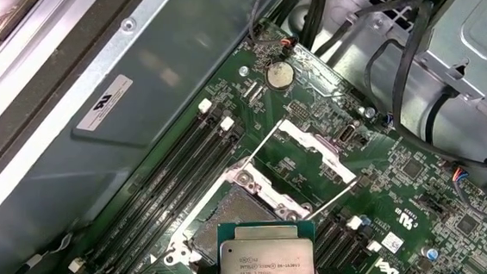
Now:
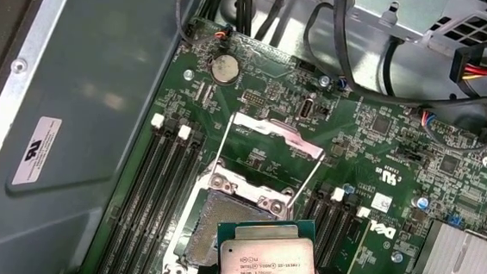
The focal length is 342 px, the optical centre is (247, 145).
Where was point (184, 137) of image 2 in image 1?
[225, 128]
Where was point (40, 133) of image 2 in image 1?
[113, 88]
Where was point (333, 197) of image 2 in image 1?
[348, 224]
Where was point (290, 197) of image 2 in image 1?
[308, 213]
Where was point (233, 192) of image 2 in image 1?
[255, 192]
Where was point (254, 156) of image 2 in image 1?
[284, 164]
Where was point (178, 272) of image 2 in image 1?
[183, 253]
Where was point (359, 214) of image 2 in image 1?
[369, 248]
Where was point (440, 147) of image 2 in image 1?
[463, 206]
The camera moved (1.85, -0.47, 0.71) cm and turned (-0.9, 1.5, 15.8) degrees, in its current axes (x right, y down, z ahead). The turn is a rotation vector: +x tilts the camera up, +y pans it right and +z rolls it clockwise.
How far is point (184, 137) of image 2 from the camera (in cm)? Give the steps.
Match in image 1: (225, 128)
Lens distortion: small
Corrected for the turn = (225, 128) rotated by (0.9, -1.5, -15.8) degrees = (212, 131)
Shift in x = 212 - 184 = 28 px
Pixels from centre = 212 - 247 = -35 px
Depth = (focal length × move right - pixels from centre × move ahead) / shift = (342 × 1.85 - (-35) × 0.71) / 28 = (632.7 - (-24.85)) / 28 = 657.55 / 28 = 23.5 cm
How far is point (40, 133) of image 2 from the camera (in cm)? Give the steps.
Match in image 1: (113, 88)
Lens distortion: small
Corrected for the turn = (113, 88) rotated by (0.9, -1.5, -15.8) degrees = (91, 122)
Shift in x = 91 - 40 = 51 px
Pixels from centre = 91 - 247 = -156 px
Depth = (focal length × move right - pixels from centre × move ahead) / shift = (342 × 1.85 - (-156) × 0.71) / 51 = (632.7 - (-110.76)) / 51 = 743.46 / 51 = 14.6 cm
